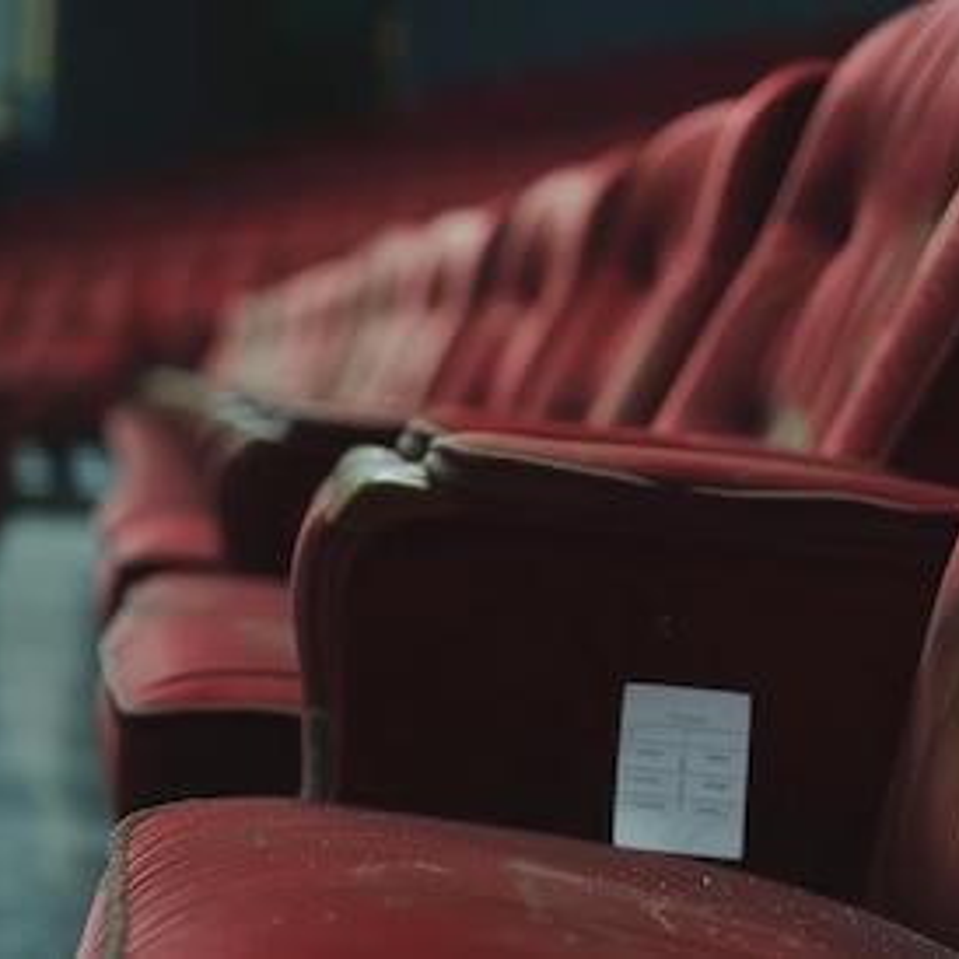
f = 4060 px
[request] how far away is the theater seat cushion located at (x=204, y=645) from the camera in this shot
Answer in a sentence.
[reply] The theater seat cushion located at (x=204, y=645) sits about 14.4ft away.
